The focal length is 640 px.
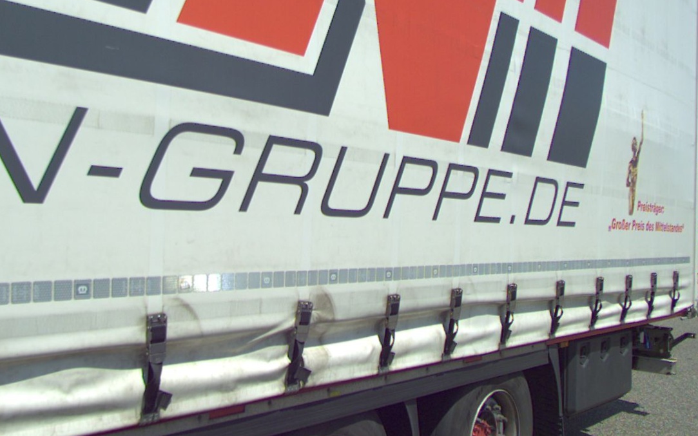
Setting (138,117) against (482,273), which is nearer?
(138,117)

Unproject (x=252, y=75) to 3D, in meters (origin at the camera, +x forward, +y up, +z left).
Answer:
(1.81, 0.39, 0.27)

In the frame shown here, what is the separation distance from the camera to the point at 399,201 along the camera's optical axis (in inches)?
102

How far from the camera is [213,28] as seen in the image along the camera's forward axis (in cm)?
172

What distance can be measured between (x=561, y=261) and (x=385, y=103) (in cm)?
190

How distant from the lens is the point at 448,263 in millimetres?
2879

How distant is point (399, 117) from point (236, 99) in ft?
3.24

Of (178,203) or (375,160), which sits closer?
(178,203)

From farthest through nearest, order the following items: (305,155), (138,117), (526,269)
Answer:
(526,269) → (305,155) → (138,117)

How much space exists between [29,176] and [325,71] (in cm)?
98

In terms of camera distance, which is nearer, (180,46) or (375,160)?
(180,46)

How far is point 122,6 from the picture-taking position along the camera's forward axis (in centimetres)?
150

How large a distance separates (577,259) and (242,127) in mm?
2774

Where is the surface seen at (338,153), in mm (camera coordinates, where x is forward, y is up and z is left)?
(2230, 213, 39)

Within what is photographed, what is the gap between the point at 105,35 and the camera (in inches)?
57.1

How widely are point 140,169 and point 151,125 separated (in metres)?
0.11

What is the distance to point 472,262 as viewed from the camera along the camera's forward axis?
115 inches

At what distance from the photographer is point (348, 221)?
2.24 m

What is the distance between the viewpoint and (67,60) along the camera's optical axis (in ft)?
4.68

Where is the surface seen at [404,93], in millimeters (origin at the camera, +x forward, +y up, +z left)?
(2619, 474, -213)

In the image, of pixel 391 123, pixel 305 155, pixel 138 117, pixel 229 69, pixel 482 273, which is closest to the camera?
pixel 138 117

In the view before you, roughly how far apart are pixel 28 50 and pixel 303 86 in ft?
2.70

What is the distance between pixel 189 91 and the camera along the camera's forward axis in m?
1.68
